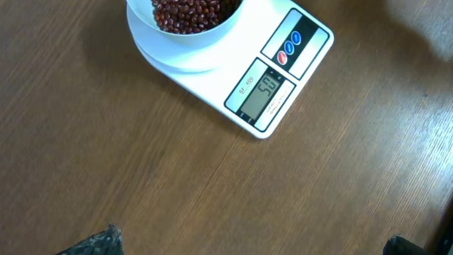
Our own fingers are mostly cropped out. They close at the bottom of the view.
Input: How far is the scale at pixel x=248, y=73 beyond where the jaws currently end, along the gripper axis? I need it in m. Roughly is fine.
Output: 0.25 m
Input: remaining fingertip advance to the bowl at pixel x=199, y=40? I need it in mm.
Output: 217 mm
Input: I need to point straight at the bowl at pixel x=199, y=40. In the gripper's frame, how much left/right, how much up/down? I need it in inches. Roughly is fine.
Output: left: 2 in, then up: 2 in
